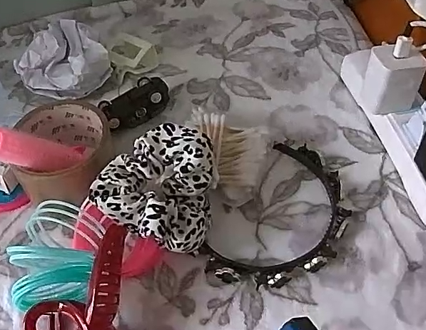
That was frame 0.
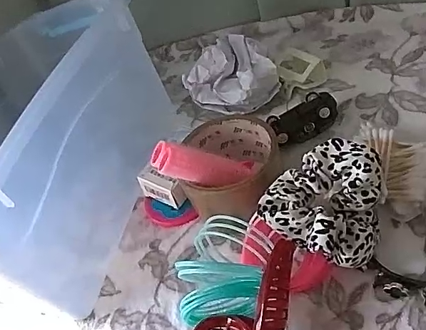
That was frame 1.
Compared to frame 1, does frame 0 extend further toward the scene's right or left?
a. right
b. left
a

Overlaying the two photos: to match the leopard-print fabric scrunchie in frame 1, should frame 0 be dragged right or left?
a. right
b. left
a

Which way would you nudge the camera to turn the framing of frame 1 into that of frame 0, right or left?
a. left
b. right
b

